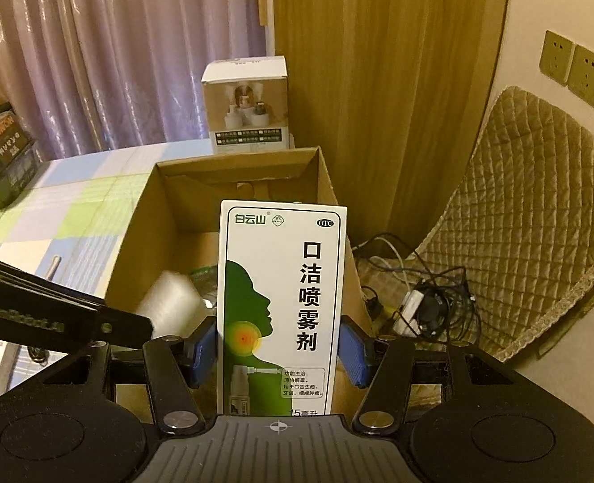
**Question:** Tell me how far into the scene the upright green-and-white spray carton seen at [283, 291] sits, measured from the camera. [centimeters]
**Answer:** Depth: 13.1cm.

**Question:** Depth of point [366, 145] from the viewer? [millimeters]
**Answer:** The camera is 734mm from point [366, 145].

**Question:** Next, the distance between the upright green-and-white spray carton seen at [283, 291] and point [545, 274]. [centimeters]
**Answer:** They're about 53.3cm apart.

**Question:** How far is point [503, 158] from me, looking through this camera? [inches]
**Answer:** It's 22.4in away.

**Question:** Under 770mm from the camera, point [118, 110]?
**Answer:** no

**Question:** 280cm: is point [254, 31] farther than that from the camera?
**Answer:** no

